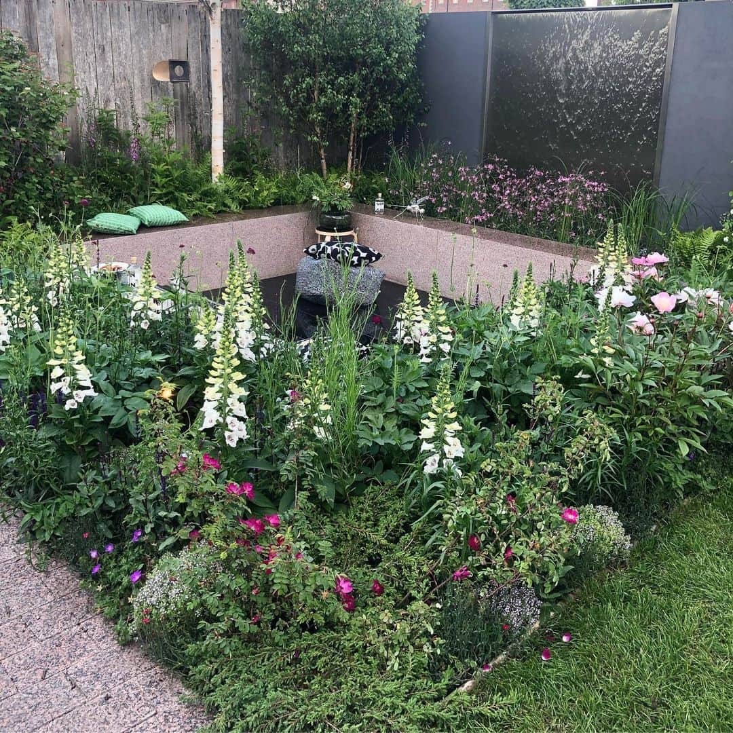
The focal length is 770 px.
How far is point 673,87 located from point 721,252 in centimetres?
163

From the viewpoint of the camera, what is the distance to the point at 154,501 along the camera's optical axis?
247 cm

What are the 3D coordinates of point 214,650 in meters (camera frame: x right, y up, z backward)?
(-0.41, -0.77, -2.07)

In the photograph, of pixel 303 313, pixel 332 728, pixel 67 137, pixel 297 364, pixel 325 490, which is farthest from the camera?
pixel 67 137

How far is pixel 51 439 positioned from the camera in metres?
2.71

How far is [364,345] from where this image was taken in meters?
4.16

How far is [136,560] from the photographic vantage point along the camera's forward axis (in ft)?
7.95

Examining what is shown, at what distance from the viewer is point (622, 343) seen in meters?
2.96

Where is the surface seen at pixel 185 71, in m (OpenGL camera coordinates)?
(-1.64, 2.68, -6.98)

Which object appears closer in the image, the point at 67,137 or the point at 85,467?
the point at 85,467

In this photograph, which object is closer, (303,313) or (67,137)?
(303,313)

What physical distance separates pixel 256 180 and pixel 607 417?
5.22 meters

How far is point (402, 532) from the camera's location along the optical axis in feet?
8.01

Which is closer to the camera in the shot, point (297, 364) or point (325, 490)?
point (325, 490)

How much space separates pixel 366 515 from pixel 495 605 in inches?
19.6

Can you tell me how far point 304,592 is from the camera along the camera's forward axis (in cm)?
199

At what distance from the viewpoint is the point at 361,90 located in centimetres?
716

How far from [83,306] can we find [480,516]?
214cm

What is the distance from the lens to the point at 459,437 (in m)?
2.56

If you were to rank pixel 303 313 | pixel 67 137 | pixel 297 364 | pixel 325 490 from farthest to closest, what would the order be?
pixel 67 137 > pixel 303 313 > pixel 297 364 > pixel 325 490

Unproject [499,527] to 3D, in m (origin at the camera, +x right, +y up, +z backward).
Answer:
(0.40, -0.48, -2.32)

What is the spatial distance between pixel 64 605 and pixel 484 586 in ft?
4.20

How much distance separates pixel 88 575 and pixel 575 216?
501cm
